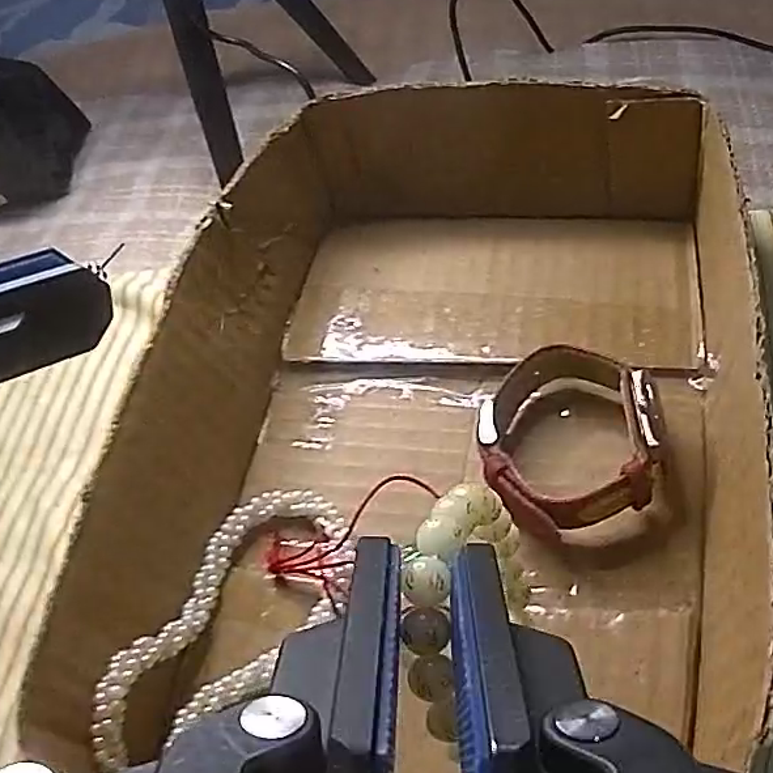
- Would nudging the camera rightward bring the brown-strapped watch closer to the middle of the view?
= yes
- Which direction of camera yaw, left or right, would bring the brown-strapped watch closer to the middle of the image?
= right
